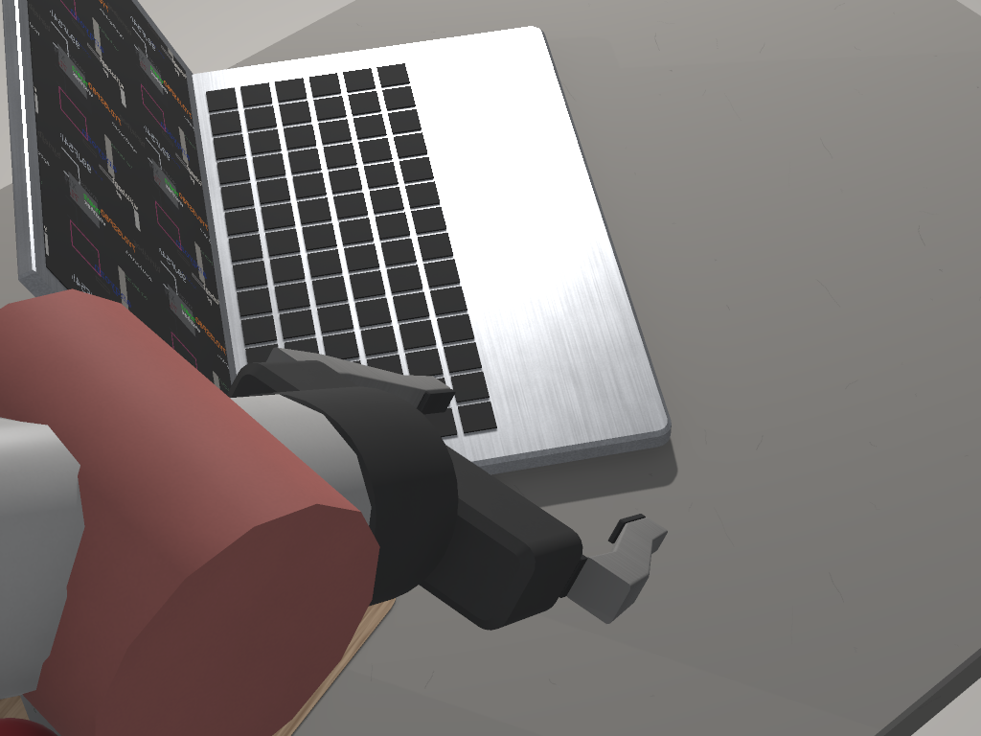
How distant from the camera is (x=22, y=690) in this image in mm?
450

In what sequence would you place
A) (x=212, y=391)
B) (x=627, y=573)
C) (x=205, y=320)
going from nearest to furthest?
1. (x=212, y=391)
2. (x=627, y=573)
3. (x=205, y=320)

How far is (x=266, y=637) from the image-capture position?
0.47 metres

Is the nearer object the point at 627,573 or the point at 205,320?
the point at 627,573

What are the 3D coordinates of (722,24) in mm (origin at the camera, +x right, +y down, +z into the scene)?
(133, -197, 1146)

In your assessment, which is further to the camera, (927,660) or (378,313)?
(378,313)

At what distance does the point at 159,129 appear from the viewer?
1.01 metres

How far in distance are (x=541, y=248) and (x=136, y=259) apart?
0.727ft

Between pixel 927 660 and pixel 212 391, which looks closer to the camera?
pixel 212 391

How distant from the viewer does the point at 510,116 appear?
42.54 inches

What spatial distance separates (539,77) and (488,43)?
0.04 meters

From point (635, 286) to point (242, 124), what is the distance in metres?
0.23

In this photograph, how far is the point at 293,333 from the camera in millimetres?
981

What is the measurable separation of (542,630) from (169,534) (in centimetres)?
46.4

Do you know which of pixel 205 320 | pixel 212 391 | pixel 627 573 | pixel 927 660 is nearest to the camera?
pixel 212 391

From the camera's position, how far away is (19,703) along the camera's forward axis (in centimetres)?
86.4

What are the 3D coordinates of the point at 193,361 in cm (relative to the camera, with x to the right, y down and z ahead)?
(-13.6, -0.3, 91.3)

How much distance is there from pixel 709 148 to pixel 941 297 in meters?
0.15

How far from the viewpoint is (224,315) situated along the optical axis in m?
0.99

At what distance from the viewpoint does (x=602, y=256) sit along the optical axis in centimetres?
101.3

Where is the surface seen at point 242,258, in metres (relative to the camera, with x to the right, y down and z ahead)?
(-0.126, -0.056, 1.014)

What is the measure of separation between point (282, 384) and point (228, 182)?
0.45 m

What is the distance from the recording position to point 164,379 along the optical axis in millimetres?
475
